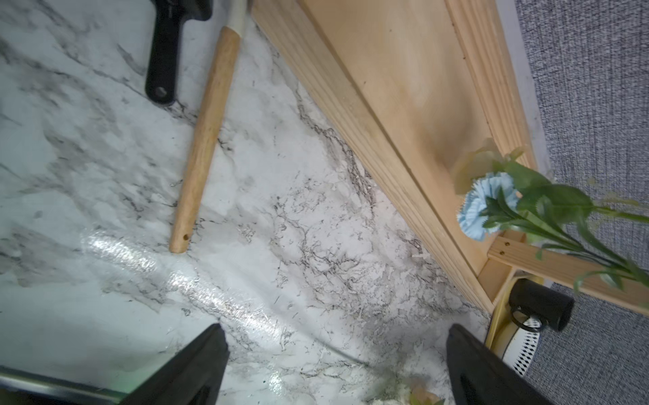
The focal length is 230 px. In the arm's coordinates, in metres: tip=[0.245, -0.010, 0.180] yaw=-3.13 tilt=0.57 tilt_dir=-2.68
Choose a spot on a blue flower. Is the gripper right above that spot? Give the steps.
Blue flower: at (485, 189)
Where the gripper would land: (253, 225)
Offset right in the image ≈ 0.217 m
Offset up in the image ≈ 0.032 m
Image right, in the arm's axes = (cos(yaw), sin(yaw)) = (cos(-3.13), sin(-3.13)) = (-1.000, -0.012)
Image up, in the arm's axes = (-sin(yaw), cos(yaw)) = (0.012, -1.000)
Move = offset right * image right + offset up * image up = 0.217 * (-1.000, -0.012) + 0.032 * (0.012, -1.000) = (-0.217, -0.035) m
Target = tip + move = (0.245, -0.010) + (-0.217, -0.035) = (0.028, -0.045) m
Distance to move = sqrt((-0.217)^2 + (-0.035)^2) = 0.220 m
Lined up (within 0.02 m)? 0.220 >= 0.02, so no
